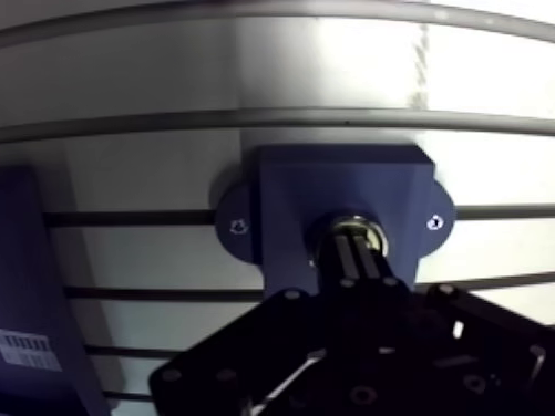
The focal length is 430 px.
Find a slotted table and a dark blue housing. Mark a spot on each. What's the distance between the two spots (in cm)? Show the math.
Slotted table: at (537, 166), depth ≈ 19.6 cm
Dark blue housing: at (288, 205), depth ≈ 17.9 cm
Gap in the image plane ≈ 13.8 cm
Depth gap = 19.6 − 17.9 = 1.7 cm
Distance = √(gap in the image plane² + depth gap²) = √(13.8² + 1.7²) = 13.9 cm
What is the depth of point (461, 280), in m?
0.232
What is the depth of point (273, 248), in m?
0.188
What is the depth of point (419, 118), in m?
0.190
